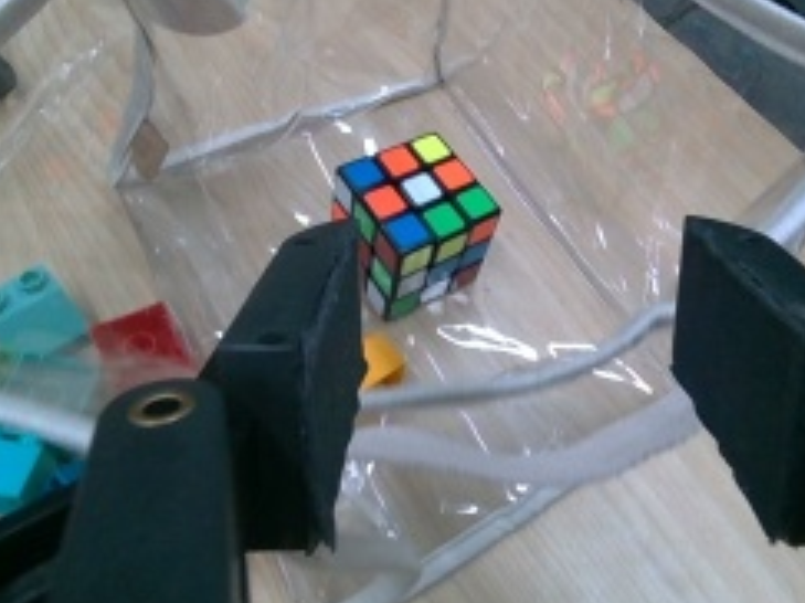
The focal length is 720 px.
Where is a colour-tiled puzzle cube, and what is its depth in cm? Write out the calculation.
Position in the image: (415, 197)
Endpoints: (389, 149), (448, 290)
Apparent span = sqrt((448 - 389)^2 + (290 - 149)^2) = 153 px
Actual span ≈ 7.3 cm
Distance = focal length * actual span / apparent span = 720 * 7.3 / 153 = 34.4 cm
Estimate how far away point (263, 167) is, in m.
0.39
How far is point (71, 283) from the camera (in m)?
0.33
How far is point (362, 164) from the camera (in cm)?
32.8
